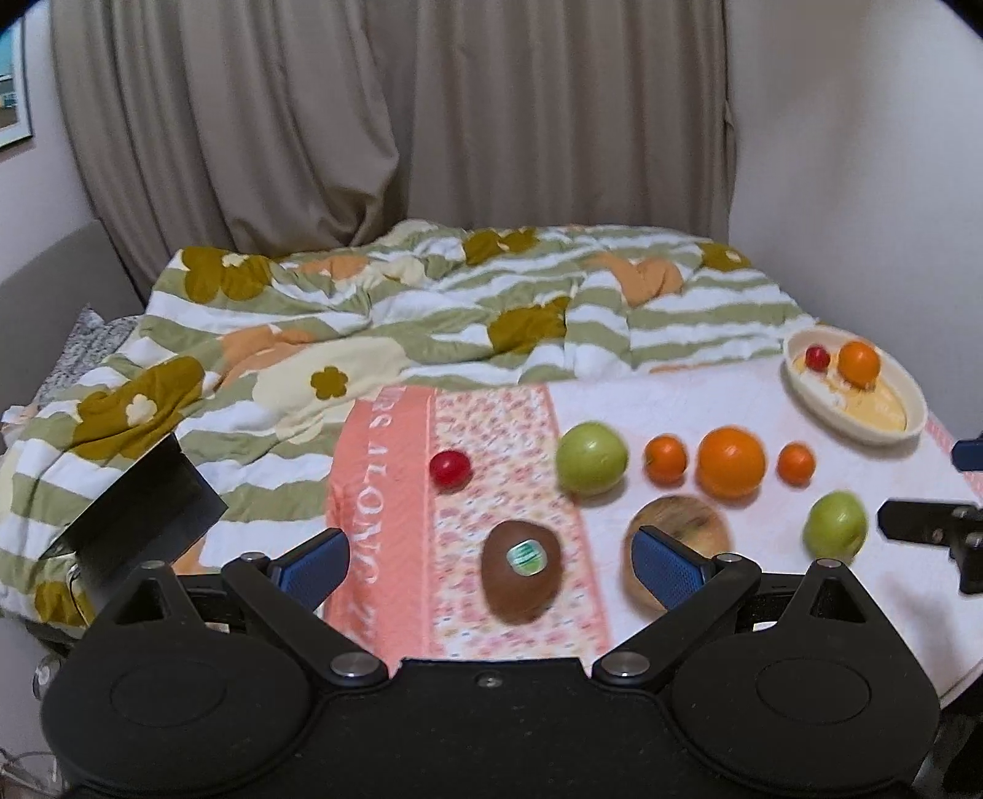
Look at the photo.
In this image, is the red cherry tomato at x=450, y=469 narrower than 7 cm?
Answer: Yes
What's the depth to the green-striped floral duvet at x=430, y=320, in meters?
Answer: Roughly 0.909 m
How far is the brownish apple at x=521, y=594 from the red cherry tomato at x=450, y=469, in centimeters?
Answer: Roughly 12.5 cm
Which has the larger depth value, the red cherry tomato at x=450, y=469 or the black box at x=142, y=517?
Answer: The black box
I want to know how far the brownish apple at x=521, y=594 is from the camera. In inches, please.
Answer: Roughly 10.4 in
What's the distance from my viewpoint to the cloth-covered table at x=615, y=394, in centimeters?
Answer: Roughly 43.9 cm
